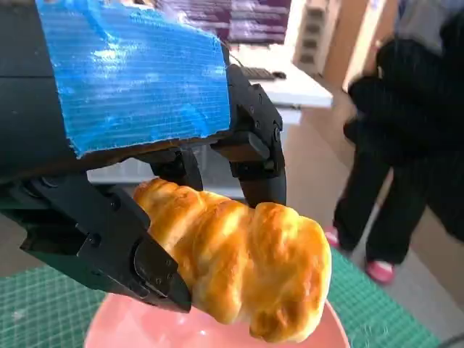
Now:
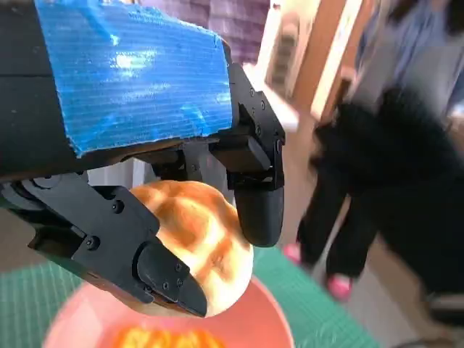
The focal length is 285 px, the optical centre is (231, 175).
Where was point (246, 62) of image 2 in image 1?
[273, 43]
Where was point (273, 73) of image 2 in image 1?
[301, 53]
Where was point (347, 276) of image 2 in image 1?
[389, 262]
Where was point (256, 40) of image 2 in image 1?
[283, 16]
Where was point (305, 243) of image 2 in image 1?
[343, 227]
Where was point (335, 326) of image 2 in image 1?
[385, 320]
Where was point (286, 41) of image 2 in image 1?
[314, 15]
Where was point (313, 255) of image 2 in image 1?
[352, 239]
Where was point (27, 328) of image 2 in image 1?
[69, 320]
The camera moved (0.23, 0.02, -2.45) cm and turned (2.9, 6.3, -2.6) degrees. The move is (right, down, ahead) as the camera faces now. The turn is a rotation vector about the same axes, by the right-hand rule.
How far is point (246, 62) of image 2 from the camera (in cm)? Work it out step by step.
Match in image 1: (273, 43)
Lens distortion: small
Without the rotation = (273, 43) rotated by (-2.9, -6.3, 2.6) degrees = (246, 63)
Disparity in y = 63 - 62 = 1 px, too small to triangulate
Depth ≈ 127.3 cm
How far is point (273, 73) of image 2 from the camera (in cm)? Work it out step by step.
Match in image 1: (301, 53)
Lens distortion: small
Without the rotation = (301, 53) rotated by (-2.9, -6.3, 2.6) degrees = (272, 75)
Disparity in y = 75 - 73 = 2 px, too small to triangulate
Depth ≈ 437.5 cm
